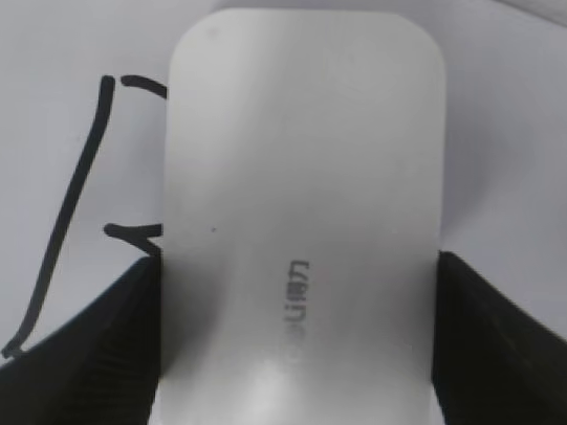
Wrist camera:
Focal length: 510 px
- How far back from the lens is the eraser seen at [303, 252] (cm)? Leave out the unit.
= 10.8
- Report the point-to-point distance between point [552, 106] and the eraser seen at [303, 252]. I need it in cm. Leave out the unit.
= 9.2
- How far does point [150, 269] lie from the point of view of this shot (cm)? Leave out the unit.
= 10.7
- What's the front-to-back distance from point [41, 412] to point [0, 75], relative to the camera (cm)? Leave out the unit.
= 8.5
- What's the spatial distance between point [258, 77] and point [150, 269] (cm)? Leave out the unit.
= 4.6
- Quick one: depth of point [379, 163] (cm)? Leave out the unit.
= 10.7
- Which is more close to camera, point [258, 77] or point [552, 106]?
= point [258, 77]
